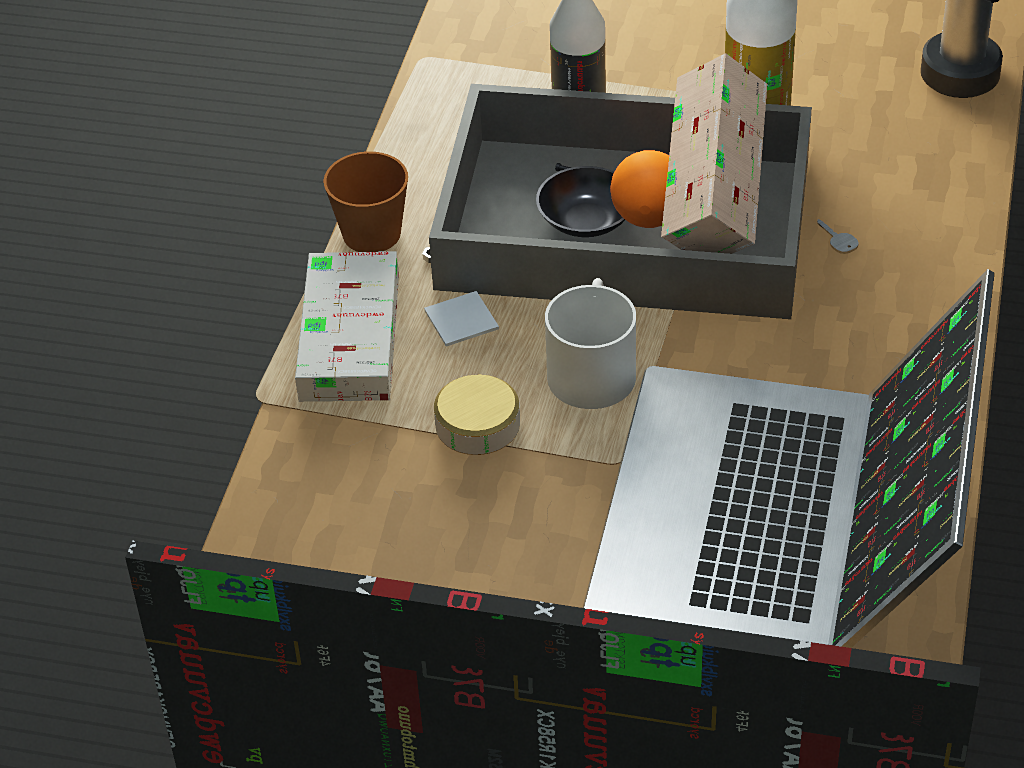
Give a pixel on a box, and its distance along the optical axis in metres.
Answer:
(348, 327), 2.341 metres

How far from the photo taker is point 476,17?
2768 millimetres

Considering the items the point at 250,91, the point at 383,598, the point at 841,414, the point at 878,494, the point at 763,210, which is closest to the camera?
the point at 383,598

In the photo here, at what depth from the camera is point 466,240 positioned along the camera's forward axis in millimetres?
2370

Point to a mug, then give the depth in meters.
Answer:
(591, 365), 2.252 meters

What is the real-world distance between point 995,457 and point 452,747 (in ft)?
3.91

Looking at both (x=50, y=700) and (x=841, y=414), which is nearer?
(x=841, y=414)

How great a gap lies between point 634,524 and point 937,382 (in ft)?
1.03

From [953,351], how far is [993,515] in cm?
90.6

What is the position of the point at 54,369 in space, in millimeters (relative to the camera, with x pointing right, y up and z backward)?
(-646, 20, -3223)

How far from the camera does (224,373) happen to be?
3205 mm

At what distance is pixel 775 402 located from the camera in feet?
7.47

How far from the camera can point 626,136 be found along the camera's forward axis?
8.394ft

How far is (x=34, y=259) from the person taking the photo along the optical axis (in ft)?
11.12

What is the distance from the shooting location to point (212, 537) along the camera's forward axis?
2.20 meters

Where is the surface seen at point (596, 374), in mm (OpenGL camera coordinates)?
(84, 9, -2262)

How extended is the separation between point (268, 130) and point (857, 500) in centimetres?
166.3

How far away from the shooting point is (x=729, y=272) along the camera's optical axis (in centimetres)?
234.3
